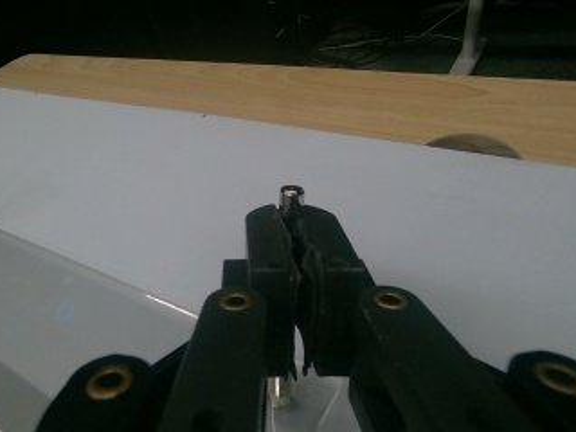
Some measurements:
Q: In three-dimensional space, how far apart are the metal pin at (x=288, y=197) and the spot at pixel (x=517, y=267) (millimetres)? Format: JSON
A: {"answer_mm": 93}
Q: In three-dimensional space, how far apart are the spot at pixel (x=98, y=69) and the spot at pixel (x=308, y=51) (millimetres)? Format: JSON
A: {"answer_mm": 1317}
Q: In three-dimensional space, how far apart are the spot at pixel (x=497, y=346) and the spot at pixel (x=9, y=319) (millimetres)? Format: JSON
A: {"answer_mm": 192}
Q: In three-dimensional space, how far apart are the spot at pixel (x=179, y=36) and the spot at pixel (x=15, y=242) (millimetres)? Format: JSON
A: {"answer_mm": 1234}
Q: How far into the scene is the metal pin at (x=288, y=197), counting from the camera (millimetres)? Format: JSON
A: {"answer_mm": 105}
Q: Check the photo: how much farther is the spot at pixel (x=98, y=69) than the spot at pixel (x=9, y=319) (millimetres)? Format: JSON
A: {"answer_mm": 228}
